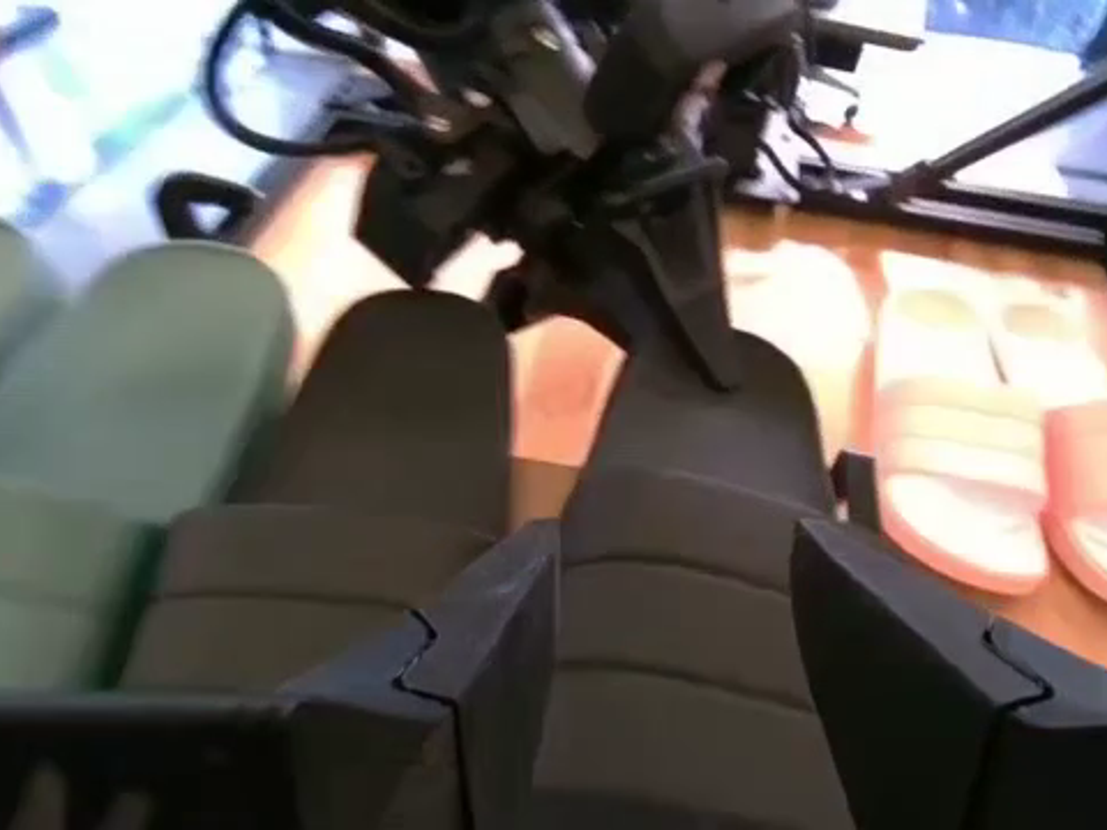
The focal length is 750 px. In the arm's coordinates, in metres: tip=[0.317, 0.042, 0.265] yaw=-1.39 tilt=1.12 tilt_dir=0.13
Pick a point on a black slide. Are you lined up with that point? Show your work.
Black slide: pixel (681, 676)
Going straight down, the gripper lands at: (635, 723)
Error right in the image ≈ 0.010 m
Error up in the image ≈ 0.010 m
Image right, in the arm's axes = (cos(yaw), sin(yaw)) = (cos(-1.39), sin(-1.39)) = (0.180, -0.984)
Image up, in the arm's axes = (-sin(yaw), cos(yaw)) = (0.984, 0.180)
Move = error right * image right + error up * image up = 0.010 * (0.180, -0.984) + 0.010 * (0.984, 0.180) = (0.012, -0.008) m
New position = tip + move = (0.317, 0.042) + (0.012, -0.008) = (0.329, 0.034) m
Distance to move = sqrt(0.012^2 + (-0.008)^2) = 0.014 m
Lined up (within 0.02 m)? 0.014 < 0.02, so yes
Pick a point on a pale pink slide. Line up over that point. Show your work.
Pale pink slide: pixel (958, 425)
Going straight down, the gripper lands at: (635, 723)
Error right in the image ≈ 0.213 m
Error up in the image ≈ 0.244 m
Image right, in the arm's axes = (cos(yaw), sin(yaw)) = (cos(-1.39), sin(-1.39)) = (0.180, -0.984)
Image up, in the arm's axes = (-sin(yaw), cos(yaw)) = (0.984, 0.180)
Move = error right * image right + error up * image up = 0.213 * (0.180, -0.984) + 0.244 * (0.984, 0.180) = (0.278, -0.166) m
New position = tip + move = (0.317, 0.042) + (0.278, -0.166) = (0.595, -0.124) m
Distance to move = sqrt(0.278^2 + (-0.166)^2) = 0.324 m
Lined up before the move (within 0.02 m)? 0.324 >= 0.02, so no
